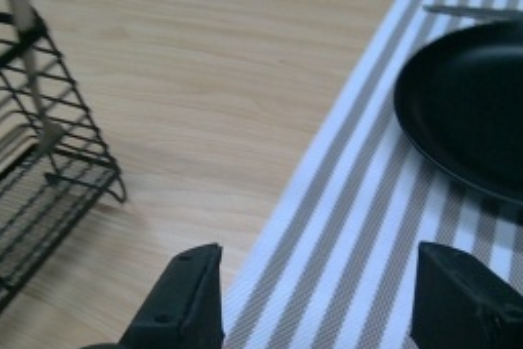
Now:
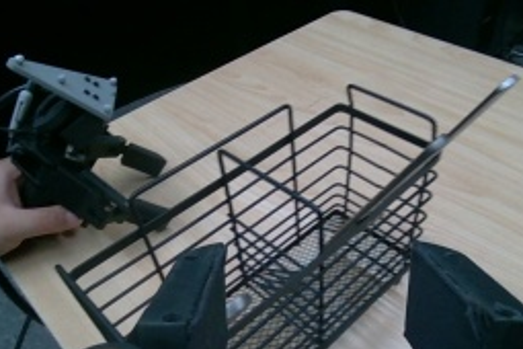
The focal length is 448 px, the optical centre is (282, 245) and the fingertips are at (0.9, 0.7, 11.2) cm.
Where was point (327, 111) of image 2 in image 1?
out of view
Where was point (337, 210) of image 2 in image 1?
[33, 144]
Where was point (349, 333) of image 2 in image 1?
[58, 261]
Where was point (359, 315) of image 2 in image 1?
[67, 241]
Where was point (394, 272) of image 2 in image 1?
[98, 186]
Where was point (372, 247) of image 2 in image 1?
[65, 166]
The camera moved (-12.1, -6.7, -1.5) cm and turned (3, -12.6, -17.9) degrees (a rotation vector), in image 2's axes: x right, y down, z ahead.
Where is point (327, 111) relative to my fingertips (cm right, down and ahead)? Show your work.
Match in image 1: out of view, so can't triangulate
Depth by eye ≈ 29.2 cm
Right of the camera = (x − centre x) × depth ÷ focal length = (327 − 282) × 29.2 ÷ 448 = 2.9 cm
Down from the camera = (y − centre y) × depth ÷ focal length = (111 − 245) × 29.2 ÷ 448 = -8.7 cm
From the fingertips = (right, down, depth) − fingertips = (2.9, -8.7, 29.2) − (0.9, 0.7, 11.2) = (2.0, -9.4, 18.0) cm
If I closed now, would that point be between the fingertips? no
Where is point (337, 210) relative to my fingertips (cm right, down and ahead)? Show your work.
Match in image 1: (33, 144)
Lens distortion: small
With the camera's turn undone = (33, 144) rotated by (-3, 12.6, 17.9) degrees = (185, 125)
Parallax in x = 185 − 337 = -152 px
Pixels from centre = 185 − 282 = -97 px
Depth = (focal length × move right − pixels from centre × move ahead) ÷ parallax = (448 × (-12.1) − (-97) × (-1.5)) ÷ (-152) = (-5420.8 − 145.5) ÷ (-152) = -5566.3 ÷ (-152) = 36.6 cm
Right of the camera = (x − centre x) × depth ÷ focal length = (337 − 282) × 36.6 ÷ 448 = 4.5 cm
Down from the camera = (y − centre y) × depth ÷ focal length = (210 − 245) × 36.6 ÷ 448 = -2.9 cm
From the fingertips = (right, down, depth) − fingertips = (4.5, -2.9, 36.6) − (0.9, 0.7, 11.2) = (3.6, -3.6, 25.4) cm
If I closed now, would that point be between the fingertips? no
